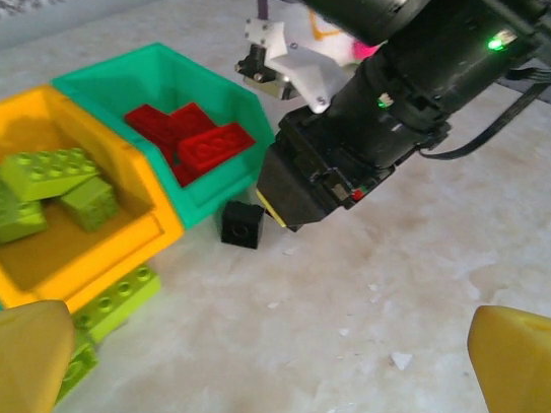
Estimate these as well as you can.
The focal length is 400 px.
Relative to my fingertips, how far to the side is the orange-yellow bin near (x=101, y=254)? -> Looks like 11.3 cm to the left.
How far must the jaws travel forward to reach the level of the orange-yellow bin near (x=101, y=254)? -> 14.8 cm in the pointing direction.
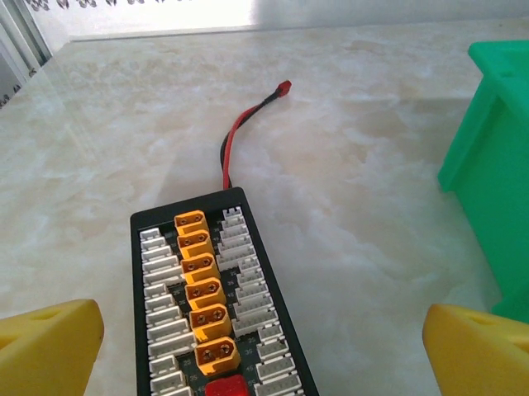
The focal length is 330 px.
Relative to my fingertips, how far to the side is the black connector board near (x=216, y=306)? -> Looks like 1.9 cm to the left.
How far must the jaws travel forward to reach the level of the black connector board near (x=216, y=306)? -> 3.4 cm in the pointing direction.
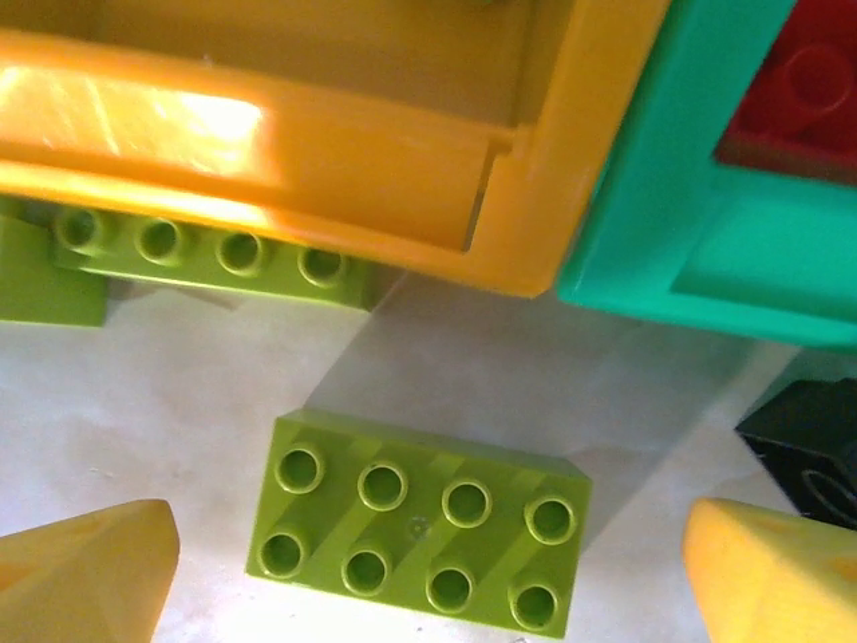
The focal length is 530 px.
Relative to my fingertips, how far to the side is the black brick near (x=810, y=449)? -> Looks like 7.0 cm to the right.
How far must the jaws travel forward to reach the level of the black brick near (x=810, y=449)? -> 0.8 cm in the pointing direction.
